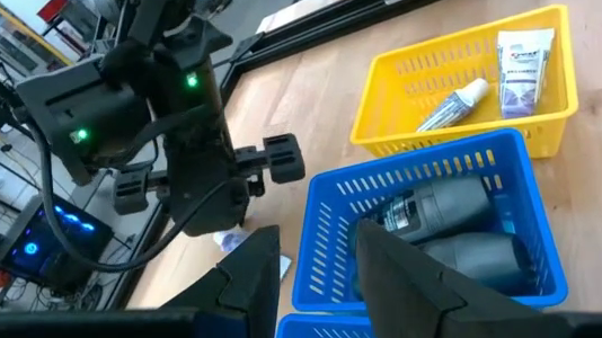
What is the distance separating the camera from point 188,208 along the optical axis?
0.282 meters

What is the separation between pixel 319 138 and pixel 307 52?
20.4 centimetres

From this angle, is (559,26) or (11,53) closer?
(559,26)

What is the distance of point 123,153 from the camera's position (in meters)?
0.253

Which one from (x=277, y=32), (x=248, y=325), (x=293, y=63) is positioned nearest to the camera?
(x=248, y=325)

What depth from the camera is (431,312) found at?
0.063 metres

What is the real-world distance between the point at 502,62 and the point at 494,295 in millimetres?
281

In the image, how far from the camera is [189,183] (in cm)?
30.1

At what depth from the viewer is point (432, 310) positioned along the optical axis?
2.49 inches

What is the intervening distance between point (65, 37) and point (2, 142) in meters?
3.536

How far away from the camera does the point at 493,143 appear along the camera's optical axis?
0.799 feet

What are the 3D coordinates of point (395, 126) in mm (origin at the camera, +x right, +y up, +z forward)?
(91, 41, 362)

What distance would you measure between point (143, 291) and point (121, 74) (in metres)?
0.293

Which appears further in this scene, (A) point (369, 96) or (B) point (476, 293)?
(A) point (369, 96)

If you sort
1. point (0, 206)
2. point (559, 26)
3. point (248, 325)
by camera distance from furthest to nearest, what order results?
1. point (0, 206)
2. point (559, 26)
3. point (248, 325)

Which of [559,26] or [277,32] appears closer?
[559,26]

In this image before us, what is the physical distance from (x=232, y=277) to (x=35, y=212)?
2.484 m

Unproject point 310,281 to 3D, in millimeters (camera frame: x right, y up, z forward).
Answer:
(6, -79, 258)

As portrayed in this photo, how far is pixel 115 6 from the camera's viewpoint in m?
0.231

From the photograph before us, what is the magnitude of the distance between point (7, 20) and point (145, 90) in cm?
596.8

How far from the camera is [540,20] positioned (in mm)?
288

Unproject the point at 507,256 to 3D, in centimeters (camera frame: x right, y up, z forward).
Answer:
(11.4, -4.8, 20.6)

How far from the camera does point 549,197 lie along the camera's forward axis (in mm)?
255
